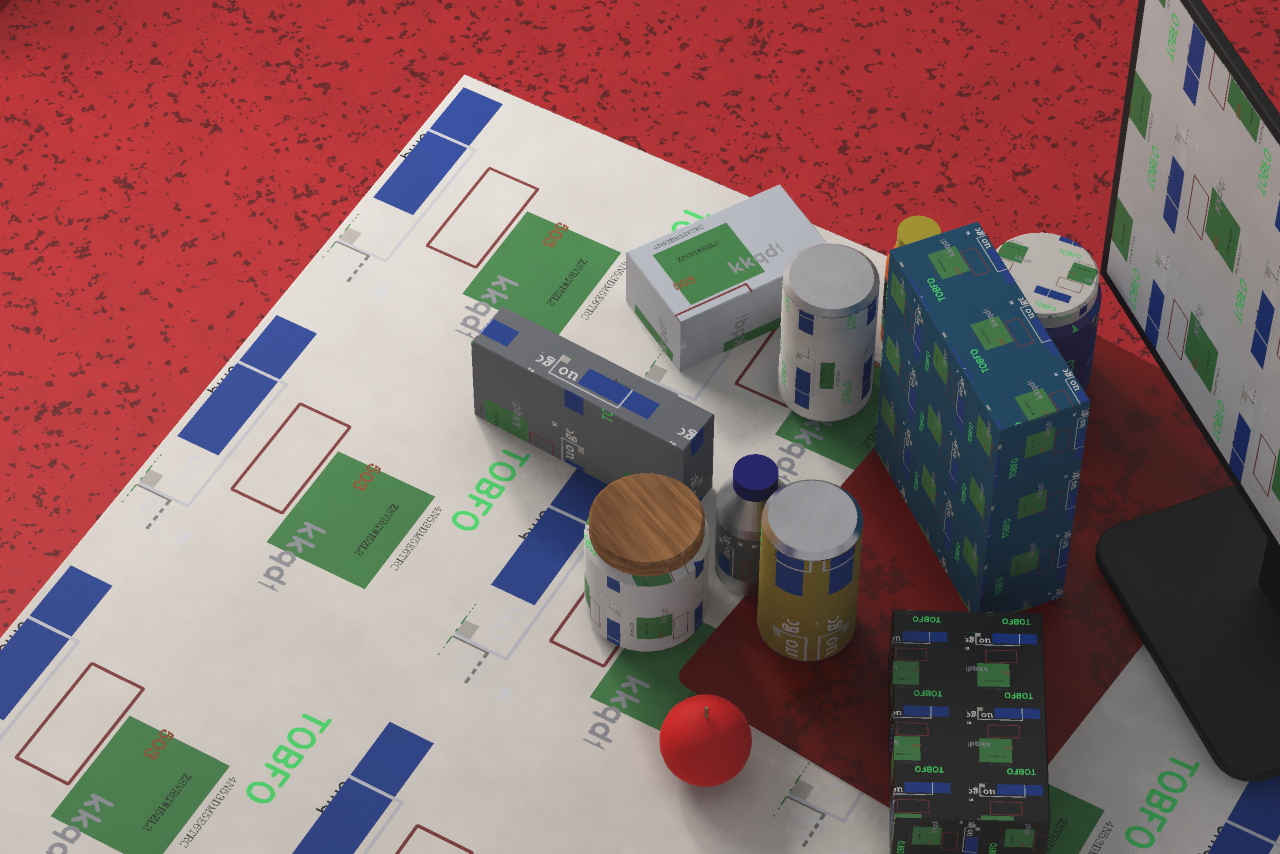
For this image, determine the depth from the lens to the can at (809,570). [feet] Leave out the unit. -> 8.6
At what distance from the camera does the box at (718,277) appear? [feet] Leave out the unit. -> 9.3
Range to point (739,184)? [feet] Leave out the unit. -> 13.1
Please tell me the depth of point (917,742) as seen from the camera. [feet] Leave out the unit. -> 8.5
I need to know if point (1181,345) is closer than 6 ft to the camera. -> no
